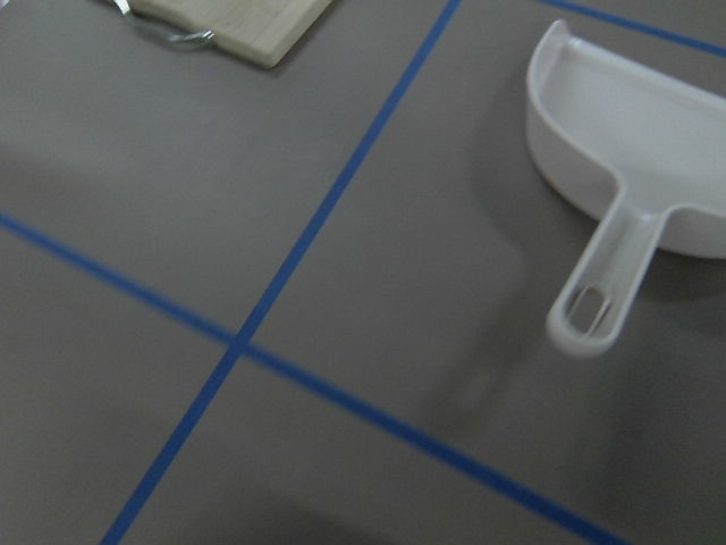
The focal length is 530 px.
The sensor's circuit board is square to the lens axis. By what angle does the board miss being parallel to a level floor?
25 degrees
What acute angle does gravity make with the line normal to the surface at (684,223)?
70 degrees
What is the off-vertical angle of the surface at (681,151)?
89 degrees
